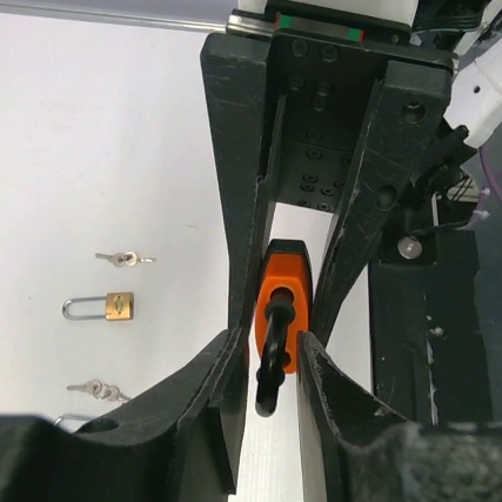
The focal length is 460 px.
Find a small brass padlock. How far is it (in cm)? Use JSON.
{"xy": [119, 302], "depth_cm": 50.3}
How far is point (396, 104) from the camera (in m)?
0.150
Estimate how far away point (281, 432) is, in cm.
49.0
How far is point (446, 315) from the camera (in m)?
0.546
